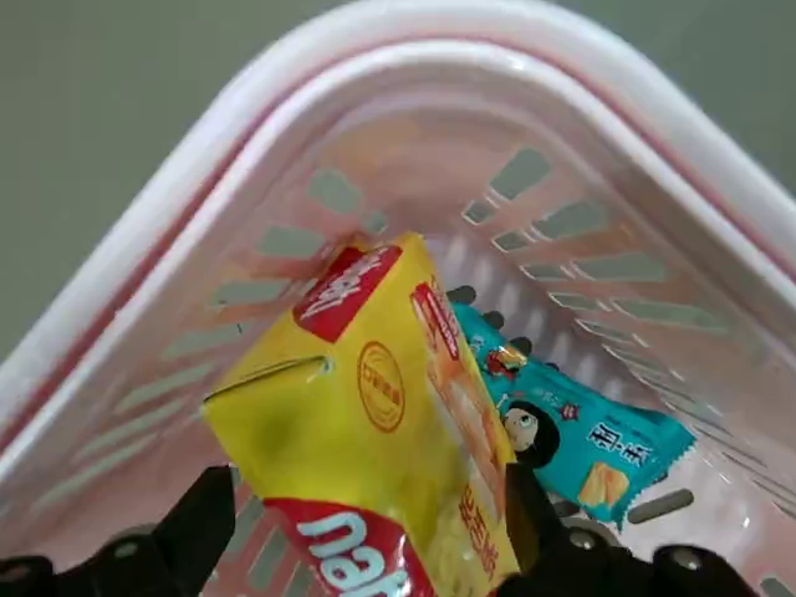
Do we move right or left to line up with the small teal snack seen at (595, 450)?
Right
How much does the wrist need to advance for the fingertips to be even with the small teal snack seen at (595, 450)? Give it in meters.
0.038 meters
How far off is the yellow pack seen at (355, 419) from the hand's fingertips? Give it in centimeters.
5.9 centimeters
